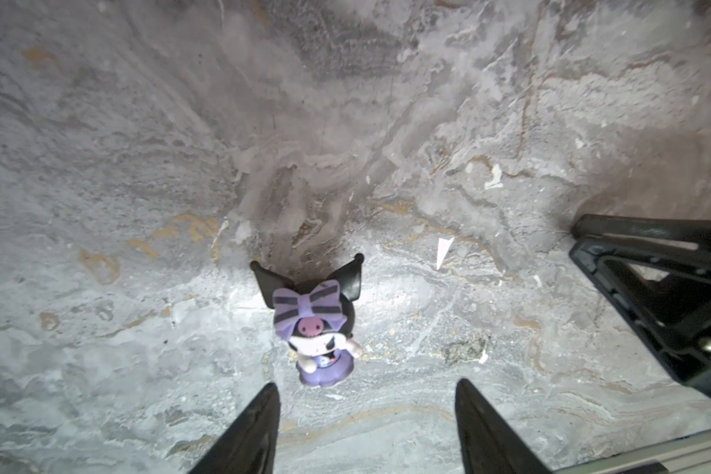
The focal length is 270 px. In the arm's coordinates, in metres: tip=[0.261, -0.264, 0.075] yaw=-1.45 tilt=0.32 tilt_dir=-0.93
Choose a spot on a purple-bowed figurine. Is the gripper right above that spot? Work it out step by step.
Purple-bowed figurine: pixel (316, 328)
Where the gripper would land: (350, 337)
Gap right in the picture ≈ -0.015 m
Gap up in the picture ≈ 0.010 m
Picture right, in the arm's axes = (cos(yaw), sin(yaw)) = (cos(-1.45), sin(-1.45)) = (0.121, -0.993)
Picture up, in the arm's axes = (-sin(yaw), cos(yaw)) = (0.993, 0.121)
Move = gap right * picture right + gap up * picture up = -0.015 * (0.121, -0.993) + 0.010 * (0.993, 0.121) = (0.008, 0.016) m
Target = tip + move = (0.261, -0.264) + (0.008, 0.016) = (0.269, -0.248) m
Length of the move = sqrt(0.008^2 + 0.016^2) = 0.018 m
Lined up (within 0.02 m)? 0.018 < 0.02, so yes
